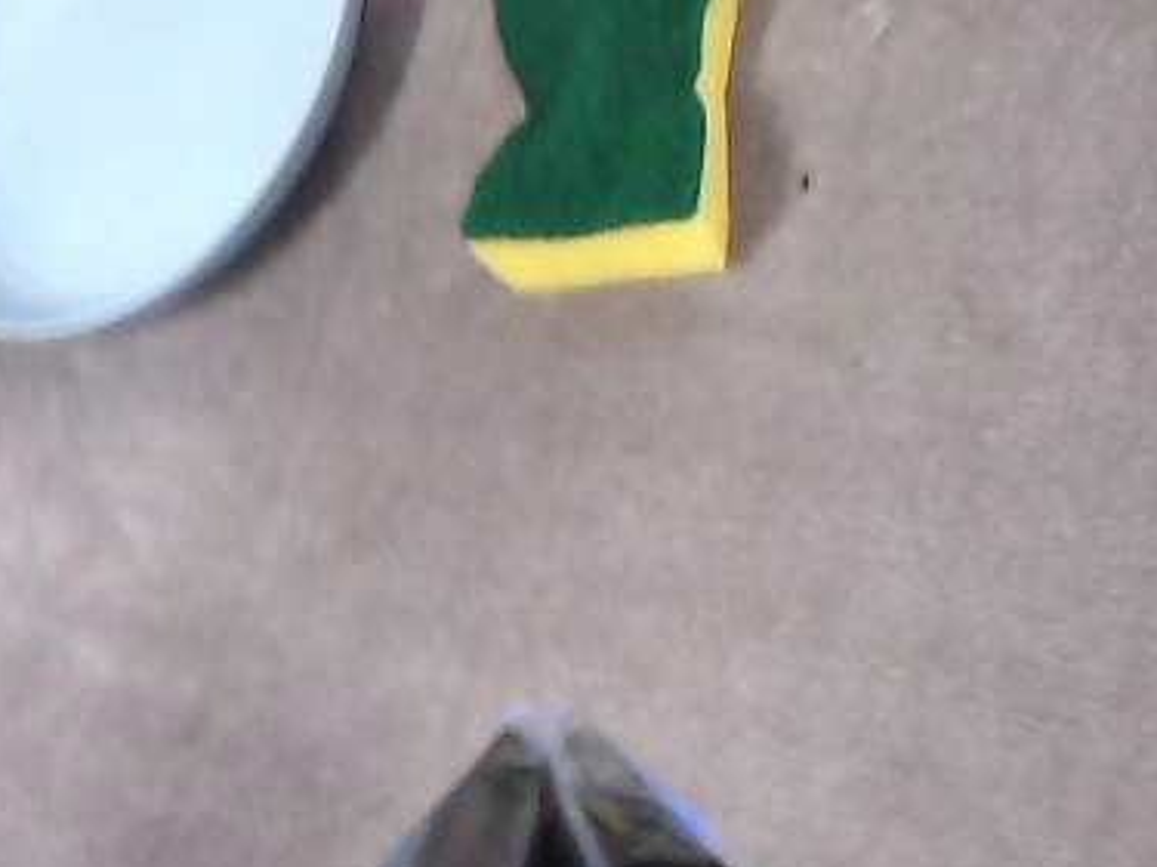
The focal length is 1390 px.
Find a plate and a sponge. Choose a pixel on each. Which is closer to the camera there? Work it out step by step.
Plate: pixel (124, 72), depth ≈ 47.6 cm
Sponge: pixel (603, 189), depth ≈ 34.0 cm
Depths: 34.0 < 47.6
Closer: sponge
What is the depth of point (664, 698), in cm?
33.6
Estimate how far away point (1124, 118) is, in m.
0.319
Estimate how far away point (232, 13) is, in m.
0.458
